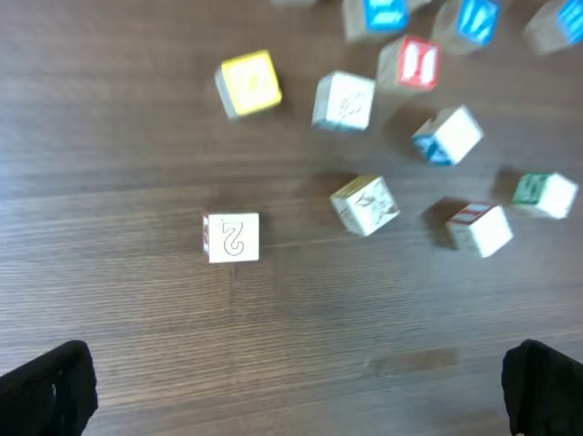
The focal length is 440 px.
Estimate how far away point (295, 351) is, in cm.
31.4
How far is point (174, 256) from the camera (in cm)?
28.0
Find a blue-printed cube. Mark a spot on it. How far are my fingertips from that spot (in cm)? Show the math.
Where the fingertips would meet: at (303, 363), depth ≈ 9.5 cm
Blue-printed cube: at (467, 18), depth ≈ 29.9 cm
Ahead = object depth - fingertip depth = 29.9 - 9.5 = 20.4 cm
Right of the fingertips ≈ 11.2 cm
Down from the fingertips ≈ -16.8 cm
Distance = √(ahead² + right² + down²) = √(20.4² + 11.2² + (-16.8)²) = 28.7 cm
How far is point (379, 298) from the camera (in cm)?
33.3
